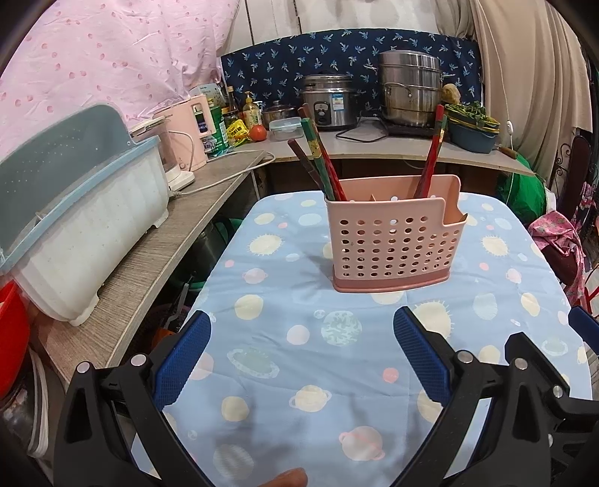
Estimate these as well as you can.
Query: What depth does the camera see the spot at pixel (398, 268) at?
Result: Around 28.6cm
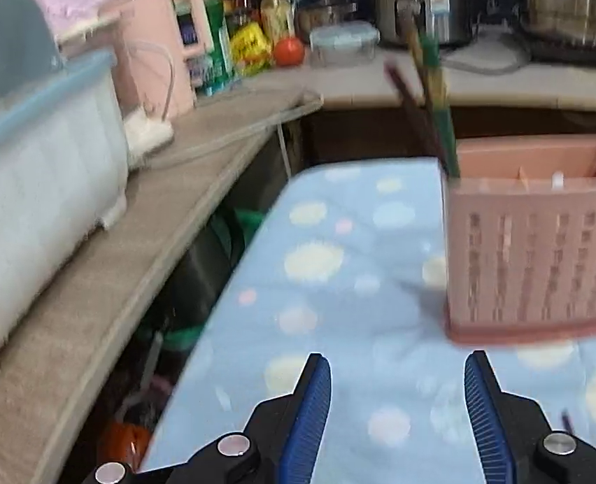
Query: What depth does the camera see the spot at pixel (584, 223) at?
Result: Around 22.6cm
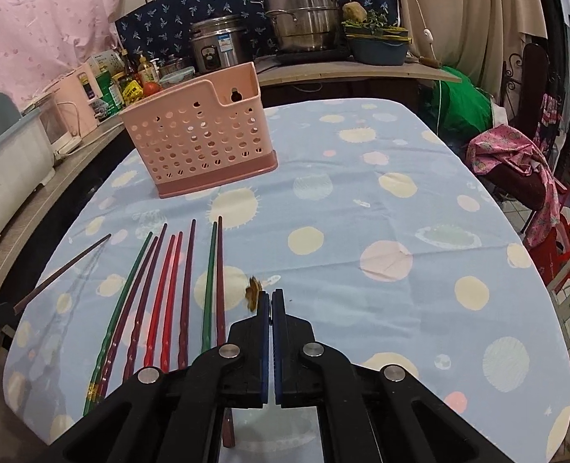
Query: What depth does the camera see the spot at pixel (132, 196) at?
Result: Around 38.6cm
